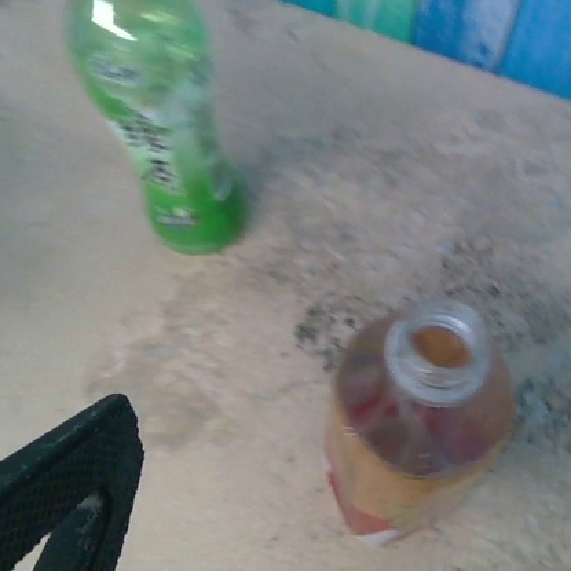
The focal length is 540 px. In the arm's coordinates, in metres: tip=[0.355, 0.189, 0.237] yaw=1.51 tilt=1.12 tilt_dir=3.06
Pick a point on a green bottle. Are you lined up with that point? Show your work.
Green bottle: pixel (136, 33)
Spot straight below the gripper: (347, 563)
Error right in the image ≈ -0.102 m
Error up in the image ≈ 0.193 m
Image right, in the arm's axes = (cos(yaw), sin(yaw)) = (cos(1.51), sin(1.51)) = (0.061, 0.998)
Image up, in the arm's axes = (-sin(yaw), cos(yaw)) = (-0.998, 0.061)
Move = error right × image right + error up × image up = -0.102 × (0.061, 0.998) + 0.193 × (-0.998, 0.061) = (-0.199, -0.090) m
Target = tip + move = (0.355, 0.189) + (-0.199, -0.090) = (0.156, 0.099) m
Distance to move = √((-0.199)² + (-0.090)²) = 0.218 m
Lined up (within 0.02 m)? 0.218 ≥ 0.02, so no
